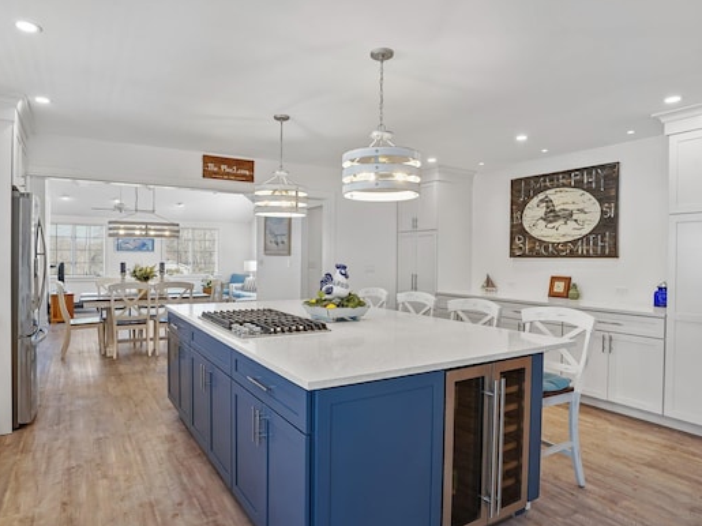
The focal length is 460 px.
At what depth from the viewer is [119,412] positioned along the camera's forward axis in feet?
12.2

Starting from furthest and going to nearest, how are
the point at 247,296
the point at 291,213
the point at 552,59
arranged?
the point at 247,296 → the point at 291,213 → the point at 552,59

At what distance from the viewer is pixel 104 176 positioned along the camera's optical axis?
4365 millimetres

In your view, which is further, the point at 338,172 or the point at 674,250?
the point at 338,172

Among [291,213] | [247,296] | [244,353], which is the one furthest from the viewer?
[247,296]

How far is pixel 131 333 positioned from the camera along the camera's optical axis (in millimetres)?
6682

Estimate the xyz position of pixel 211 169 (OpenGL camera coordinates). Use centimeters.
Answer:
(-151, 101, -492)

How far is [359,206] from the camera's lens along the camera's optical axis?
601 cm

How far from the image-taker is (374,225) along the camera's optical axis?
6106mm

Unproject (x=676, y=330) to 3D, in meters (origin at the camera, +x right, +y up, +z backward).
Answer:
(2.49, -0.52, -3.64)

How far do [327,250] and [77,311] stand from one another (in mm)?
4994

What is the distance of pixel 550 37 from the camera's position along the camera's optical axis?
7.78 feet

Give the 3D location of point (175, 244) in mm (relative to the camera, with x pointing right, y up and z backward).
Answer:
(-4282, 448, -11018)

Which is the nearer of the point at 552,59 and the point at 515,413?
the point at 515,413

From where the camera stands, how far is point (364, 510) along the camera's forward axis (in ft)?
5.68

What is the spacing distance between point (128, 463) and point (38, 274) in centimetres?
174

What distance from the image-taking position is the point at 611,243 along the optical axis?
179 inches

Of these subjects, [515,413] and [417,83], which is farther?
[417,83]

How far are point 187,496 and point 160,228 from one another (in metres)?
6.65

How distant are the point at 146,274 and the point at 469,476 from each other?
5.54 meters

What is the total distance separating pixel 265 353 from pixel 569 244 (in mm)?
3992

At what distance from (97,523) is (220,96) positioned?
8.71ft

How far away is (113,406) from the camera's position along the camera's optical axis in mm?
3844
